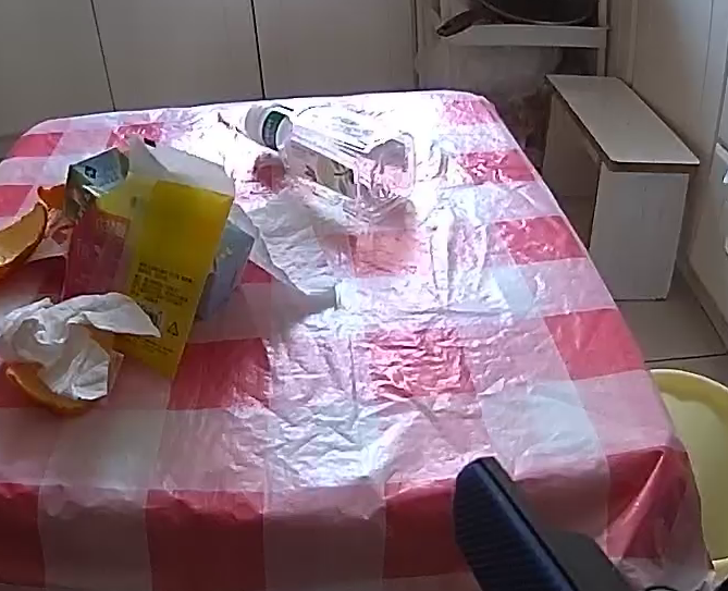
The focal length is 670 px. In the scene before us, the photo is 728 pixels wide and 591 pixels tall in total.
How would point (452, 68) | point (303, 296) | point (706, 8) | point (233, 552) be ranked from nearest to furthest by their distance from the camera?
1. point (233, 552)
2. point (303, 296)
3. point (706, 8)
4. point (452, 68)

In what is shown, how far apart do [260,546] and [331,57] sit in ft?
4.45

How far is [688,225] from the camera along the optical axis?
1.04m

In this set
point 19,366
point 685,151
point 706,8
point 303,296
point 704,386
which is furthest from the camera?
point 685,151

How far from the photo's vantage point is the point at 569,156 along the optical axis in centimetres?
128.9

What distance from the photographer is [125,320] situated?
13.35 inches

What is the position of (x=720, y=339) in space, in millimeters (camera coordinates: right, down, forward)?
(610, 72, 1010)

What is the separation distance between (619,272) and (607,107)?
0.29m

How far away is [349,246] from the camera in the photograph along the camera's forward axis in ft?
1.54

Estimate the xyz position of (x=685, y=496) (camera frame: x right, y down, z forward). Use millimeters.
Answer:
(170, 99, 304)

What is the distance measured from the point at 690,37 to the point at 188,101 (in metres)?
1.12

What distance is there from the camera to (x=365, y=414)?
1.116 feet

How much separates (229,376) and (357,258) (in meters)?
0.14

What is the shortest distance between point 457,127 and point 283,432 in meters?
0.39

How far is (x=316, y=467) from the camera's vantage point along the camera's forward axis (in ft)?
1.02

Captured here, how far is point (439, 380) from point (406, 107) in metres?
0.38

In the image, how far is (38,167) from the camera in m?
0.57

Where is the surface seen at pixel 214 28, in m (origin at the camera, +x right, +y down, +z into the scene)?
(-0.315, -0.607, 1.412)

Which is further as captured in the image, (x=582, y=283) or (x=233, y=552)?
(x=582, y=283)

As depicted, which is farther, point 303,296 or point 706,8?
point 706,8

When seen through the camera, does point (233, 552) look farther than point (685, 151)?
No

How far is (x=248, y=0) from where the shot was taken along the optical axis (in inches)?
54.23

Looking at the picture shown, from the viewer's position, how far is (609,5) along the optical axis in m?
1.21
